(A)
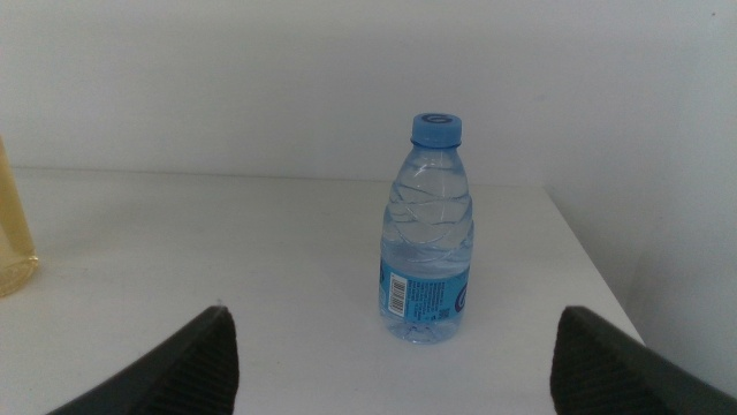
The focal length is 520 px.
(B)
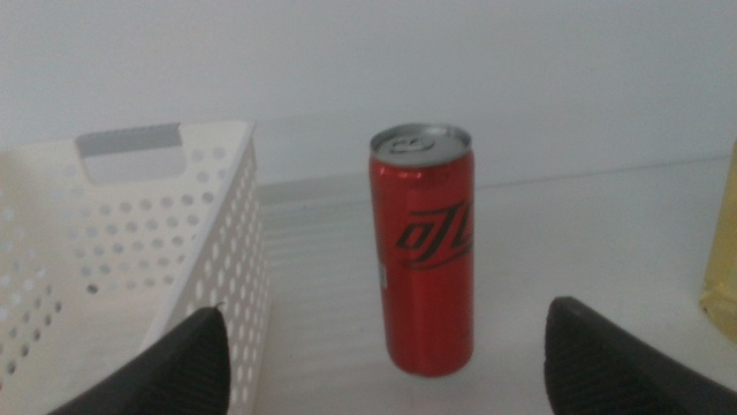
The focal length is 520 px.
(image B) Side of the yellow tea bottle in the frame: right.
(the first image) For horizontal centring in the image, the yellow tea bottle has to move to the right.
